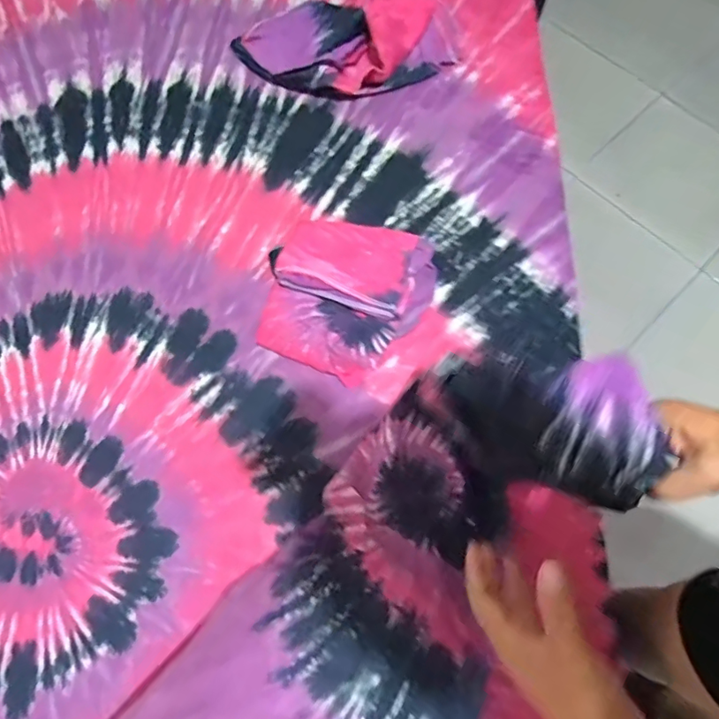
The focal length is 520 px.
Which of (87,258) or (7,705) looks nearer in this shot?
(7,705)

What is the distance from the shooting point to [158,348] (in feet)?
2.34

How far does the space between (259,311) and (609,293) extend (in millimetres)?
1102

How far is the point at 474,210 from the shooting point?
2.518ft

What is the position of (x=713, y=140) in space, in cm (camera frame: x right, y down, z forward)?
(103.1, -63.9, 150.5)

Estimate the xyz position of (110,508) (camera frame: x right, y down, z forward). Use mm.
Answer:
(-308, 184, 640)

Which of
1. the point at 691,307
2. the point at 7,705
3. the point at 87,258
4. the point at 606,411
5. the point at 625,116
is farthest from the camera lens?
the point at 625,116

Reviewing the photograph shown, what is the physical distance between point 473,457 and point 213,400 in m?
0.34

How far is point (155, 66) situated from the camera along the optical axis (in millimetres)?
881

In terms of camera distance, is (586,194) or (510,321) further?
(586,194)

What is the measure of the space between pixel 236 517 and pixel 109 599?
0.567 ft

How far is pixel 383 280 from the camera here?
703mm

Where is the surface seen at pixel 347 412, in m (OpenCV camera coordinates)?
(-0.016, 0.068, 0.672)

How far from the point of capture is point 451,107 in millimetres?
831

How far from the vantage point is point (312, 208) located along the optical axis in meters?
0.80

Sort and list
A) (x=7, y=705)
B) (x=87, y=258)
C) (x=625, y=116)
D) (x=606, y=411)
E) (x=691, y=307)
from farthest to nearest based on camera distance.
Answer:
(x=625, y=116)
(x=691, y=307)
(x=87, y=258)
(x=7, y=705)
(x=606, y=411)

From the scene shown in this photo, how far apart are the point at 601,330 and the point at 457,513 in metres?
1.07

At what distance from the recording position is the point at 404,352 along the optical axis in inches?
27.27

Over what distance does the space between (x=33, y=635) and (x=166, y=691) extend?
10.46 inches

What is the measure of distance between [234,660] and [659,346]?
4.630 feet

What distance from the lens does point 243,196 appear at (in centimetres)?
78.4

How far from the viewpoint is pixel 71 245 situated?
78.2cm

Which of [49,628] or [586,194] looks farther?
[586,194]
